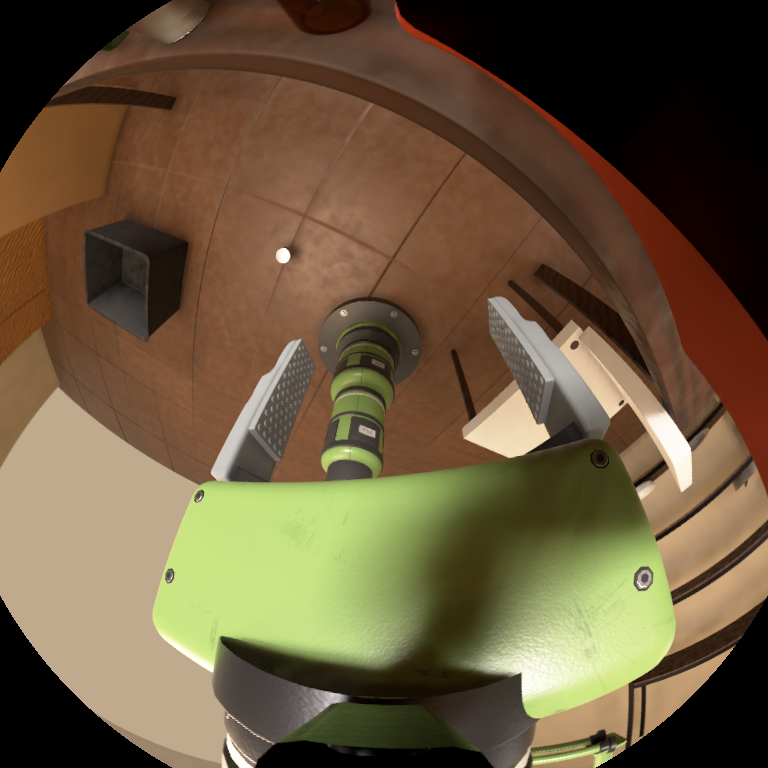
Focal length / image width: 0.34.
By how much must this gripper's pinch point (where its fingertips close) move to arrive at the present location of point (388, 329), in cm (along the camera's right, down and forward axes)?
(1.1, -17.4, 82.0)

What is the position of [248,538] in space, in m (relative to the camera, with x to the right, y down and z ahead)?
(-0.028, 0.032, 0.043)

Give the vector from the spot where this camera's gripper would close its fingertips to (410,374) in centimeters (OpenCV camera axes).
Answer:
(10.6, -1.3, 97.1)

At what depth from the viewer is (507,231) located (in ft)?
2.468

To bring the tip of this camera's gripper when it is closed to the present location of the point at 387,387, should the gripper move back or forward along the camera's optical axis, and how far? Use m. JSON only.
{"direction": "forward", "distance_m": 0.652}

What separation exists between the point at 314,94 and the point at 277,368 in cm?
100.4

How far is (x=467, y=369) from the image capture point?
1140 mm

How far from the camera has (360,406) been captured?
69.1 centimetres

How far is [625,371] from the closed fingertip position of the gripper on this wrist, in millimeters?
505

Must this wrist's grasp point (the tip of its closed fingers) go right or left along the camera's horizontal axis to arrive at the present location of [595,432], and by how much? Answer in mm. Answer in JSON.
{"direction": "right", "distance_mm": 51}

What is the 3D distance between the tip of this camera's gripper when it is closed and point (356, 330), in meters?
0.810

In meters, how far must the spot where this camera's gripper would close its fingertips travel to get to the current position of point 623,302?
0.229

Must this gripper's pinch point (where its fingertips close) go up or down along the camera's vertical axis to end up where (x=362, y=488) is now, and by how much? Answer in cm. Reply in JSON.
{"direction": "down", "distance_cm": 4.8}

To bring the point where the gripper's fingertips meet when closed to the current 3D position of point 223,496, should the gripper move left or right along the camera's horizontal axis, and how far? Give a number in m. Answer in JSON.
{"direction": "left", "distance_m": 0.046}

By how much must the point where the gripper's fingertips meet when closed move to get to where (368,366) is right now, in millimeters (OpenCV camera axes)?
(-52, -25, 640)

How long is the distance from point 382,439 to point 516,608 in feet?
2.191

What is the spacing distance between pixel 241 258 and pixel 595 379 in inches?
49.90

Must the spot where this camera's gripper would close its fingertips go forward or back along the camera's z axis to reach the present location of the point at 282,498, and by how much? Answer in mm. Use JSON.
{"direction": "back", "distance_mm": 93}

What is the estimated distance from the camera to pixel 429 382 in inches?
47.08

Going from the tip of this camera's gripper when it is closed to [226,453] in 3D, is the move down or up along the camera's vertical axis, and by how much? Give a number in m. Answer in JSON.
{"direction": "down", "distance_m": 0.053}
